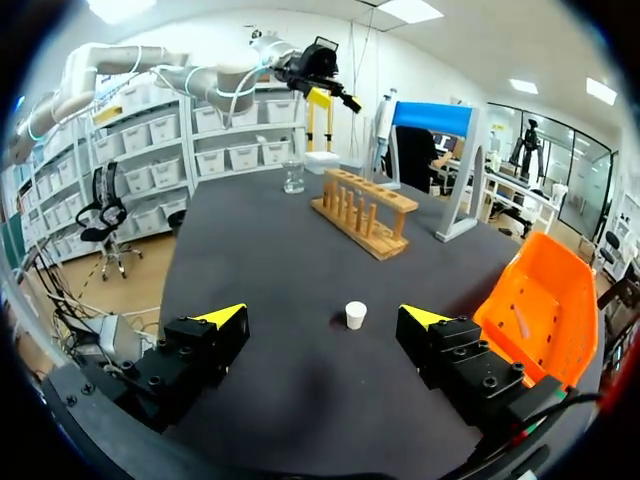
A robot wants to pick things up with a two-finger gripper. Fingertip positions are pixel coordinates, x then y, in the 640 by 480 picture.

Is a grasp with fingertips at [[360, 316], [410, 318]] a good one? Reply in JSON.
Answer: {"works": false, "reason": "finger_hits_object"}

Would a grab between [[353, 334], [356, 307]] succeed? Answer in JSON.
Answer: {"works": true}

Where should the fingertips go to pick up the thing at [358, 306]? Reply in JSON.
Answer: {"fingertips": [[335, 320], [373, 320]]}

